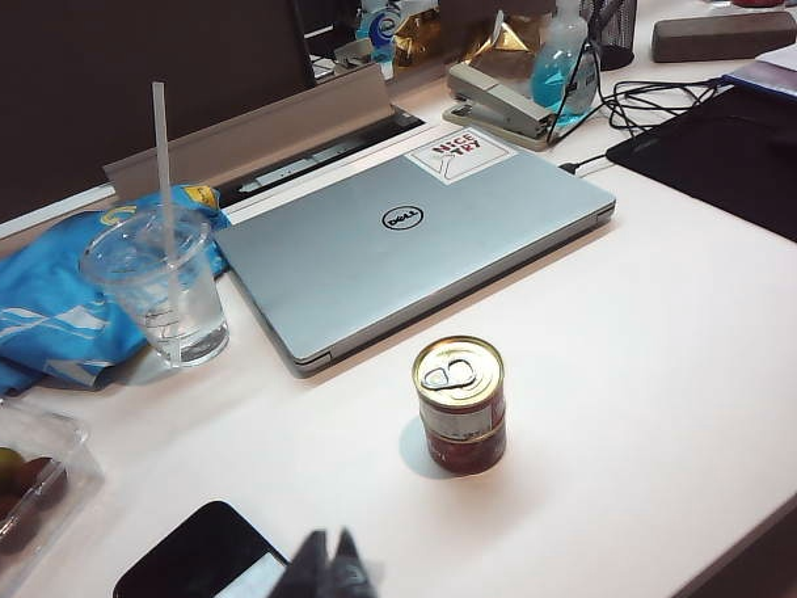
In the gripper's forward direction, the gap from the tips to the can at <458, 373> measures 22.6 centimetres.
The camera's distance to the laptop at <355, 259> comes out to 53.3 centimetres.
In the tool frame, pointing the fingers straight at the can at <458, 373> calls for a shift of 4.8 centimetres to the right and 12.0 centimetres down.
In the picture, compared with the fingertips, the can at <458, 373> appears higher.
